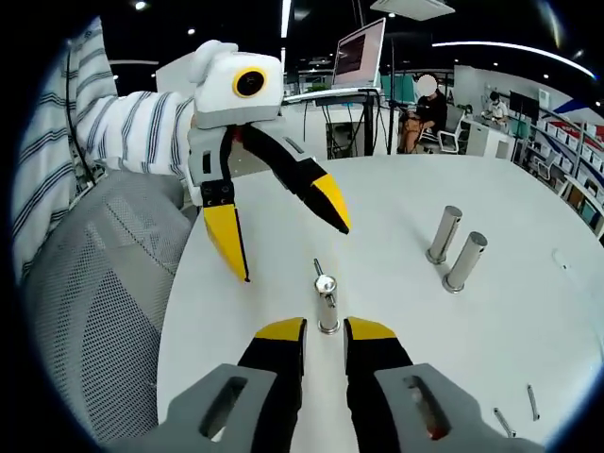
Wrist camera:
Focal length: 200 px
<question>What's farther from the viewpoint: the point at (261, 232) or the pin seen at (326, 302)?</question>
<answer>The point at (261, 232) is further.</answer>
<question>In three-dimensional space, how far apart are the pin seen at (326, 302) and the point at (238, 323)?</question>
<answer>My estimate is 9.6 cm.</answer>
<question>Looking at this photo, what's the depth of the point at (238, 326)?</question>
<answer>Estimated at 15.7 cm.</answer>
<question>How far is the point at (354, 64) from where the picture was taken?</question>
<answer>Approximately 47.9 cm.</answer>
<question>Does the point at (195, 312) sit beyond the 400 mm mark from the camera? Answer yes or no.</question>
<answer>no</answer>
